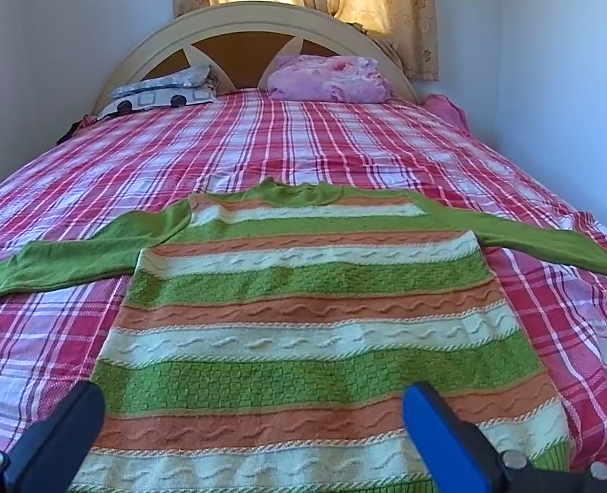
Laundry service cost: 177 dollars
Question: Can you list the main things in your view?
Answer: Striped sweater, bed with headboard, plaid bedspread, pillows, curtain, gripper fingers

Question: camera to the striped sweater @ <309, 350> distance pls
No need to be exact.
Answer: About 289 mm

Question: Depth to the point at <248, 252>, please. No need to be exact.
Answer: About 408 mm

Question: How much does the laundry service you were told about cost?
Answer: The laundry service costs 177 dollars.

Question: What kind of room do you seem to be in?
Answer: A bedroom

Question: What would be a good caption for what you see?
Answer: A striped knit sweater is spread out on a plaid-covered bed.

